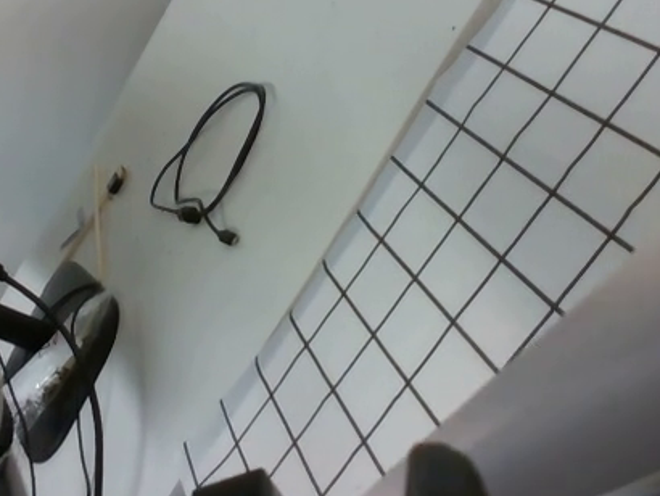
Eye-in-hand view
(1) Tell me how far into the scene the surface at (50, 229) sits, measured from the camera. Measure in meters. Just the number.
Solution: 1.116
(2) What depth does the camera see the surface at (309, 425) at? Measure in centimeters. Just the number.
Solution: 55.0
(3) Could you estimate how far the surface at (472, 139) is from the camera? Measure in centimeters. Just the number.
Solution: 54.3
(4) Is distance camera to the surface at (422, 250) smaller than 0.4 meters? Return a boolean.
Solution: False
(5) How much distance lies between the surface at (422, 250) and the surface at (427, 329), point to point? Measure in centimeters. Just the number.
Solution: 5.2
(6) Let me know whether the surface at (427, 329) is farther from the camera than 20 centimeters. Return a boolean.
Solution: True
